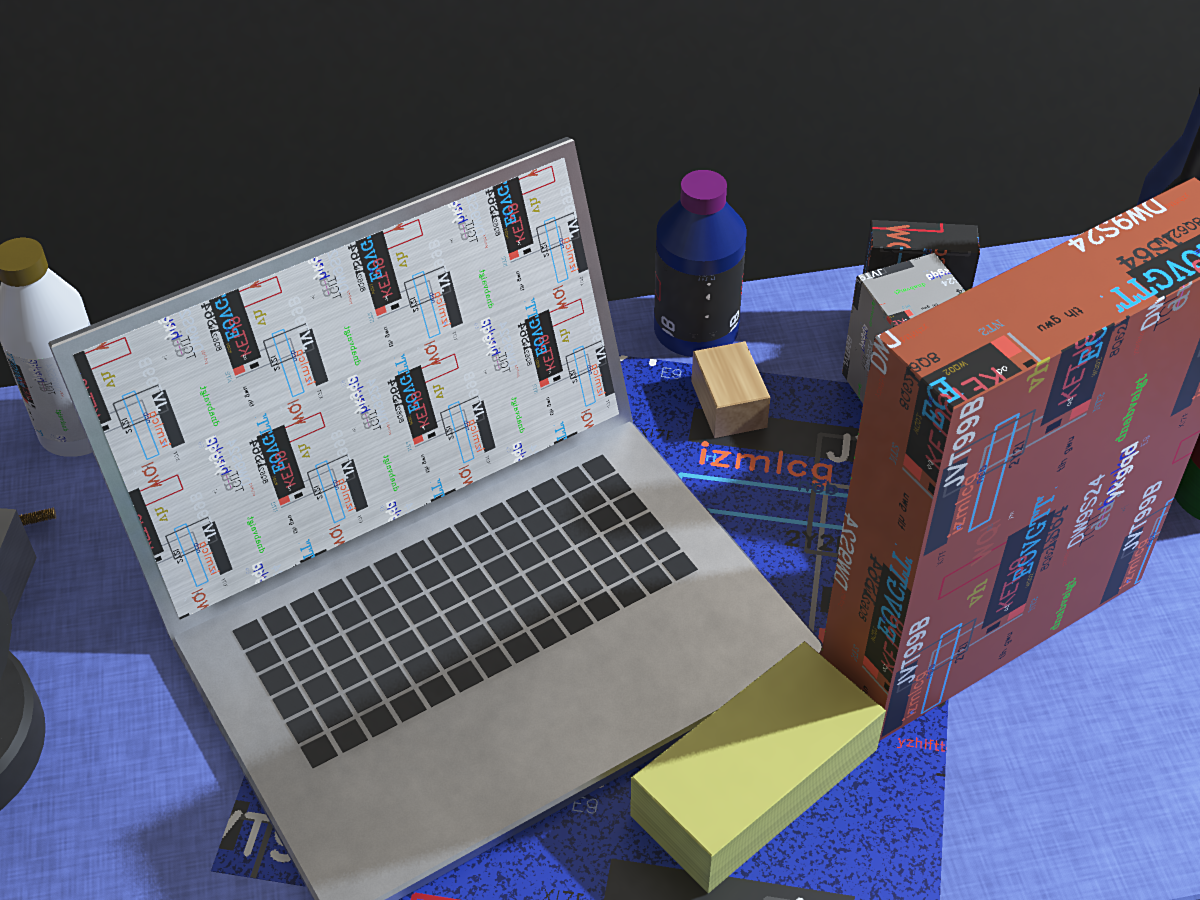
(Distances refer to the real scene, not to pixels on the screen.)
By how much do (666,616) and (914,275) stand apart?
0.925 ft

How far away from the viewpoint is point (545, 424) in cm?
108.4

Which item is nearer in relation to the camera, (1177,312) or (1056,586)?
(1177,312)

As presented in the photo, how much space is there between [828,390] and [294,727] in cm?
43.3

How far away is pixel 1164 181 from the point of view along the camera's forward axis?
41.80 inches

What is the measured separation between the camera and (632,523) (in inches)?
41.74

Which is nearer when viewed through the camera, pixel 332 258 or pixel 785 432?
pixel 332 258

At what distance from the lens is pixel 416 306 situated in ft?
3.29

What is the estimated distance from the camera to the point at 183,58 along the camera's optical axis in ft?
4.38

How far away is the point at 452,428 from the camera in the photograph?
1.05m

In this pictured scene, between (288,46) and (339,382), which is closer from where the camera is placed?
(339,382)

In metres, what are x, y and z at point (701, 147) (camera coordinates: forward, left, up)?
(1.510, -0.092, 0.273)

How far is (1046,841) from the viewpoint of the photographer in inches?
36.56

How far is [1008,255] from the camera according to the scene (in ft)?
4.08

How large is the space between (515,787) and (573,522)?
19.1 cm

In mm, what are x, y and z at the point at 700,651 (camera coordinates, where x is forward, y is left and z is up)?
(997, -60, -120)

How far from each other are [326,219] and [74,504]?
474 millimetres
